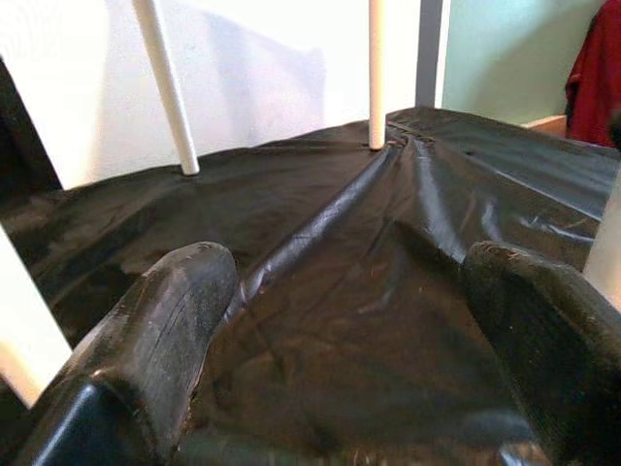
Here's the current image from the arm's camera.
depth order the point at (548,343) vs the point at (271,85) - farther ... point at (271,85)
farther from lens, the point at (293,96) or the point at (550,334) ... point at (293,96)
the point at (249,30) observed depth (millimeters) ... 733
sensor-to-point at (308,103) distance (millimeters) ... 849
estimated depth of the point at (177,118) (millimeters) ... 607
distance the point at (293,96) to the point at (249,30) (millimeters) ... 152
